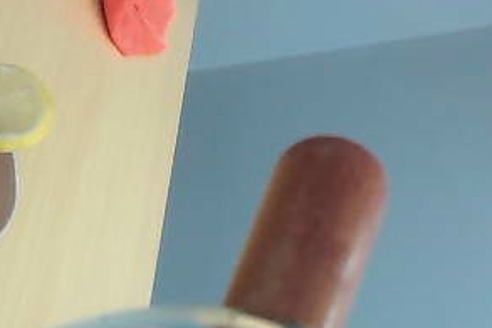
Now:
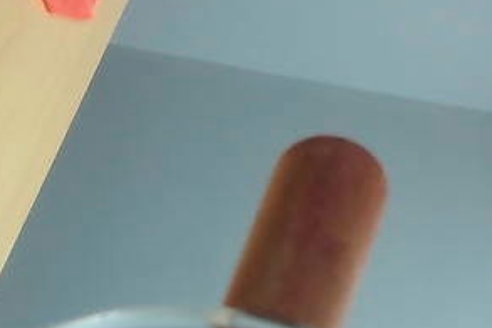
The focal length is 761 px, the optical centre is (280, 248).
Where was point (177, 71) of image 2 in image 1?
[266, 74]
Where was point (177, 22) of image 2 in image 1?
[253, 28]
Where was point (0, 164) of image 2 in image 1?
[119, 208]
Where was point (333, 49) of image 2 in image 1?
[412, 2]
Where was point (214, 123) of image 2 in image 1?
[315, 113]
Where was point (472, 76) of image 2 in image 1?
out of view
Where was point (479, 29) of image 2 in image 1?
out of view
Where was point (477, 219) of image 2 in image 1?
out of view
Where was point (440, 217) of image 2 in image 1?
out of view
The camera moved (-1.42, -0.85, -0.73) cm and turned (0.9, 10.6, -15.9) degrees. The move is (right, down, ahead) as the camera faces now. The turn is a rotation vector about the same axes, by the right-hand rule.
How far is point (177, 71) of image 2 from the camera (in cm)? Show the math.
In image 1: (266, 74)
Lens distortion: small
With the camera's turn undone = (266, 74) rotated by (-0.9, -10.6, 15.9) degrees = (173, 67)
Disparity in x = 173 − 177 = -4 px, too small to triangulate
Depth by eye ≈ 252.3 cm
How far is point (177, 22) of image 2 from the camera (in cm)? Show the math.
In image 1: (253, 28)
Lens distortion: small
With the camera's turn undone = (253, 28) rotated by (-0.9, -10.6, 15.9) degrees = (173, 19)
Disparity in x = 173 − 177 = -4 px, too small to triangulate
Depth by eye ≈ 245.4 cm
